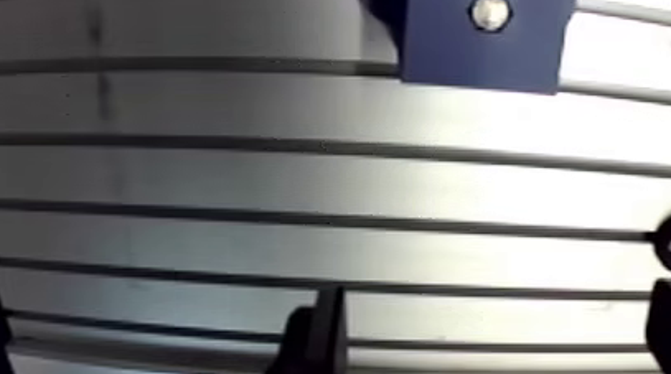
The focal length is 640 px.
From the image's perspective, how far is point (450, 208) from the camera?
39.3 cm

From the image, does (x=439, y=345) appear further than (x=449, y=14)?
Yes

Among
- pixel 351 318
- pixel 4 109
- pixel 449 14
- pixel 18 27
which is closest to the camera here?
pixel 449 14

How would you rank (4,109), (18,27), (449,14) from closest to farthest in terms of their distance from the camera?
(449,14), (18,27), (4,109)

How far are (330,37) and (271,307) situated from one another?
193 mm

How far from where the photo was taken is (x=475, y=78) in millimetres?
284

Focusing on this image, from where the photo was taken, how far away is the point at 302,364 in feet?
0.41

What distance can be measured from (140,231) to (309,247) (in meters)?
0.12

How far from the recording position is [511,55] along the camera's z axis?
277 mm

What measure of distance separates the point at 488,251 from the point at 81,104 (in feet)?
0.92

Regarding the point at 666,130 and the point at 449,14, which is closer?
the point at 449,14

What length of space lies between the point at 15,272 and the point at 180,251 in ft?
0.48

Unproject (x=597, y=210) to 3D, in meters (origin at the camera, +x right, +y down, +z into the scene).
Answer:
(0.170, 0.014, 0.387)

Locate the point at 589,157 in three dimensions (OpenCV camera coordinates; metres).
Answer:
(0.157, -0.020, 0.371)

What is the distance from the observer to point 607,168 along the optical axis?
379 millimetres

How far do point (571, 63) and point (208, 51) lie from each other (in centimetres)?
21.0

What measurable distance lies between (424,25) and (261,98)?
0.13m

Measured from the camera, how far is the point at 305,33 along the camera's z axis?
1.150ft

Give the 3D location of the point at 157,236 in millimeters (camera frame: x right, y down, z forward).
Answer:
(-121, 32, 416)

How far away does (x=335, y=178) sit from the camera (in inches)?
15.32

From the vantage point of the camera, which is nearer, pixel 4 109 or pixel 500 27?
pixel 500 27

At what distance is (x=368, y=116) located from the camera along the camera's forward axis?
0.37m

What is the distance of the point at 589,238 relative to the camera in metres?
0.40
